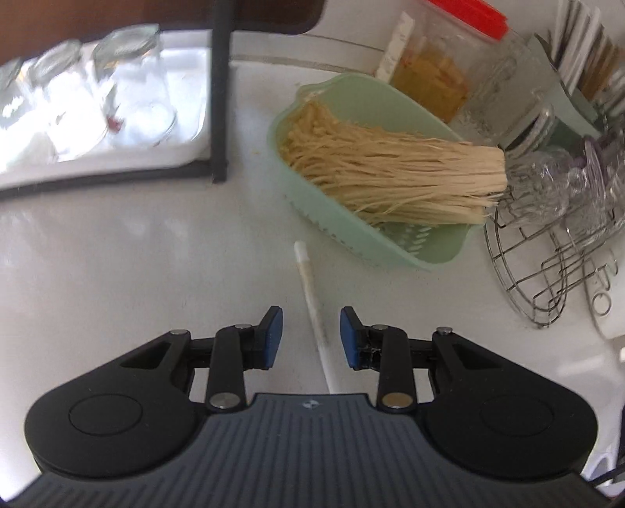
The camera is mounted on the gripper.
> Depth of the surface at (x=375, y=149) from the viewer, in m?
around 0.169 m
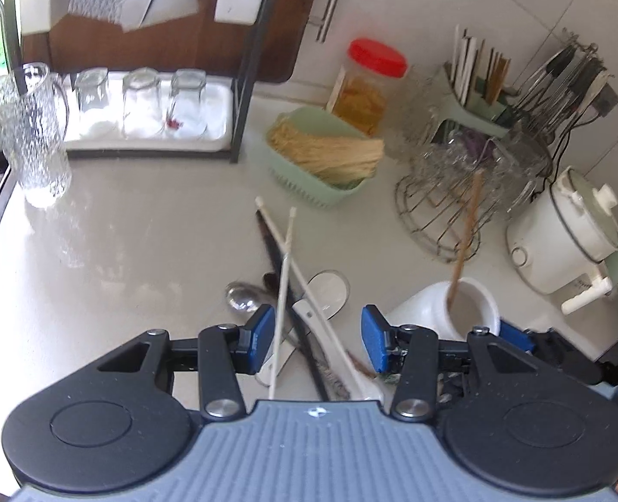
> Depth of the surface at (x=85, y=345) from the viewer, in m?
around 0.249 m
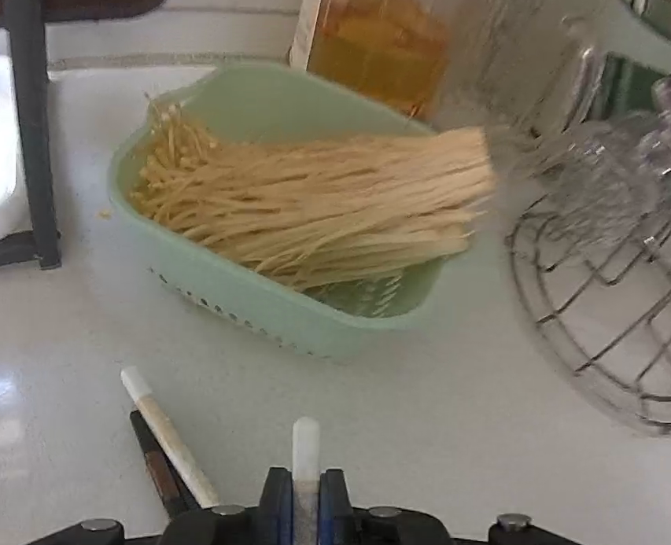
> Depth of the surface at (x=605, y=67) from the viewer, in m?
around 0.339 m
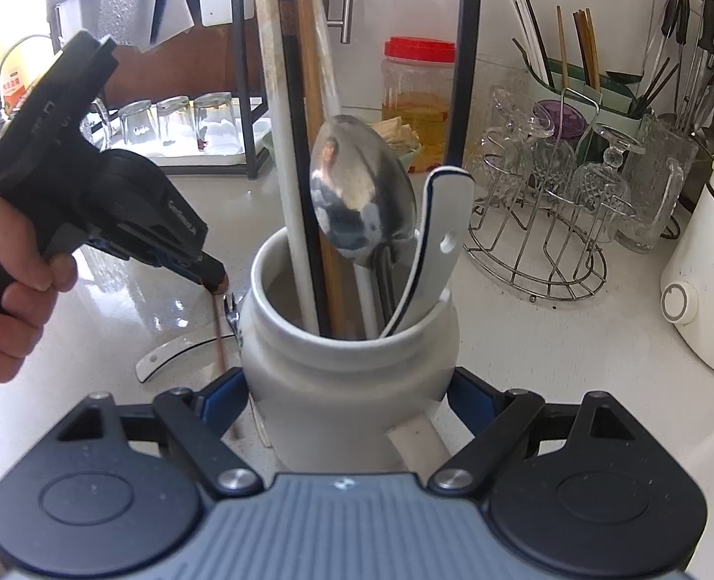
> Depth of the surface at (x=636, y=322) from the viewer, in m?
around 0.274 m
